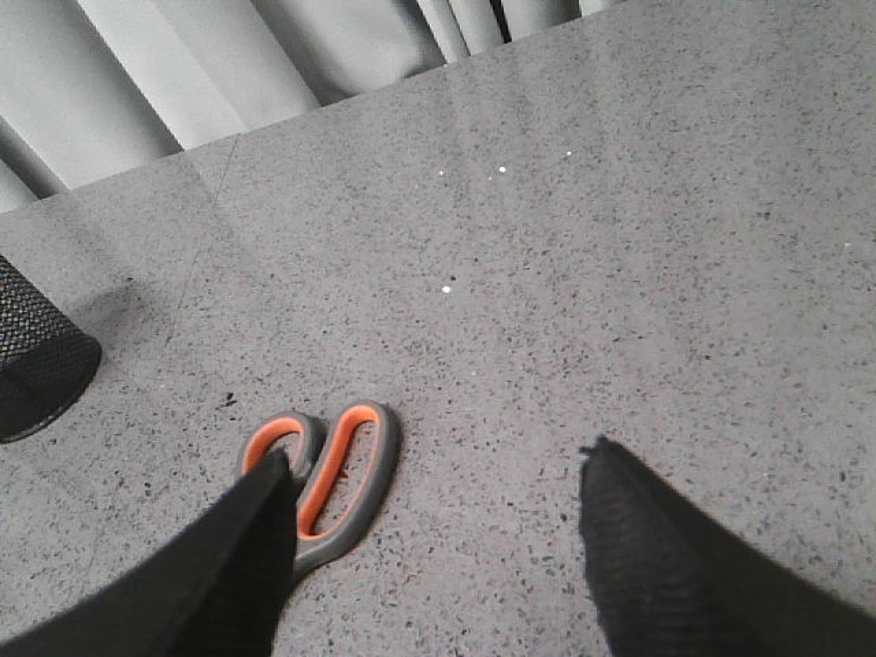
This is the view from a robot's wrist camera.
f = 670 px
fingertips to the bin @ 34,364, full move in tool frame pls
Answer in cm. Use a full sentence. The gripper should go 23 cm to the left, 10 cm down and 26 cm forward.
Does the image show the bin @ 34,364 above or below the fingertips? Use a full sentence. The bin @ 34,364 appears above the fingertips in the image.
